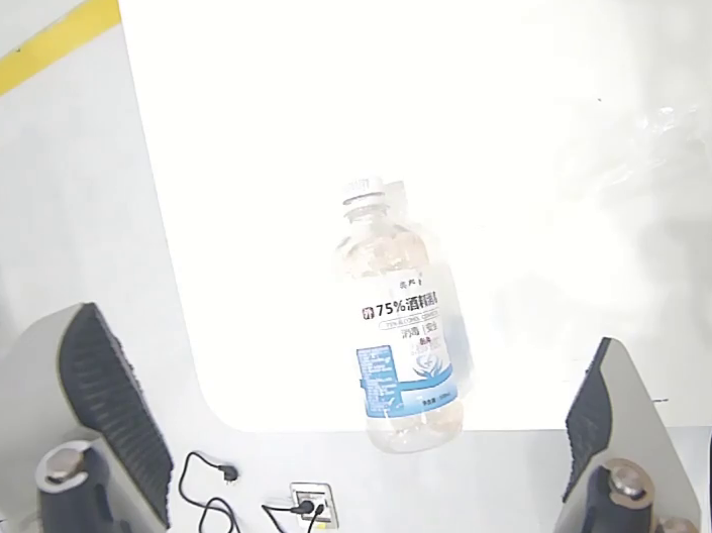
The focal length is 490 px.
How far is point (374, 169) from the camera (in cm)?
34.6
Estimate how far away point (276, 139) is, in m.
0.37
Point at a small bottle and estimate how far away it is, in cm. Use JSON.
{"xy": [404, 364], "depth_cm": 30.7}
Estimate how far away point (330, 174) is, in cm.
36.2
